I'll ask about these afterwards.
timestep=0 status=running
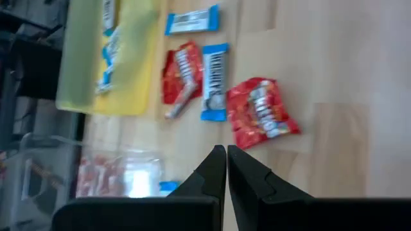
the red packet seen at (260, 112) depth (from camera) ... 21.1 centimetres
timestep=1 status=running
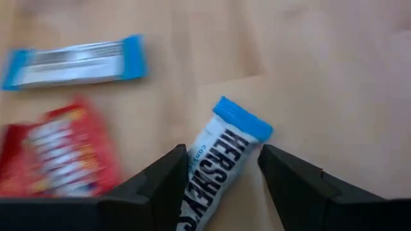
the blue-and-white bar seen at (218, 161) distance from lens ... 9.9 centimetres
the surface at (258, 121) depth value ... 10.0 centimetres
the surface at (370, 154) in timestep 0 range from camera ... 16.7 centimetres
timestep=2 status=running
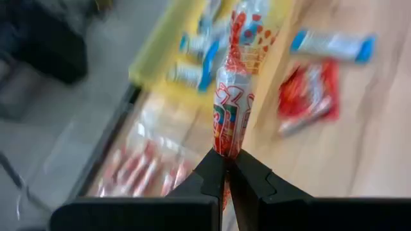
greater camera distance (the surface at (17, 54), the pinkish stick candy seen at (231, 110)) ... the surface at (17, 54)
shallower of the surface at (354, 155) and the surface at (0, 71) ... the surface at (354, 155)
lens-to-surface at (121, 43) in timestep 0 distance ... 28.3 centimetres
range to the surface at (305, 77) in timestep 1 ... 11.5 centimetres
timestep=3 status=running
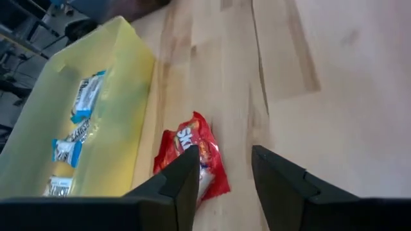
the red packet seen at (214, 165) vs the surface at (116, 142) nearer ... the red packet seen at (214, 165)
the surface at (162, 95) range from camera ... 26.1 centimetres
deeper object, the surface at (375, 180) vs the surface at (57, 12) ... the surface at (57, 12)
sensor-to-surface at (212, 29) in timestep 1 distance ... 13.1 centimetres
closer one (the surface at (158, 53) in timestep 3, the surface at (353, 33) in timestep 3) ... the surface at (353, 33) in timestep 3
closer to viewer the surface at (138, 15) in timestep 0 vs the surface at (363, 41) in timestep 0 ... the surface at (363, 41) in timestep 0
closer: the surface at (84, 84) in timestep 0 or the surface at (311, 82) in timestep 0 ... the surface at (311, 82) in timestep 0
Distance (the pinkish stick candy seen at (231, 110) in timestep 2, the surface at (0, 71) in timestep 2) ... 306.8 centimetres
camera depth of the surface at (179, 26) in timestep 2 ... 39.5 centimetres
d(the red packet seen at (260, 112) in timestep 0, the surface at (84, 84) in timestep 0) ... 37.8 centimetres
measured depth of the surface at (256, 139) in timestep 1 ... 10.0 centimetres
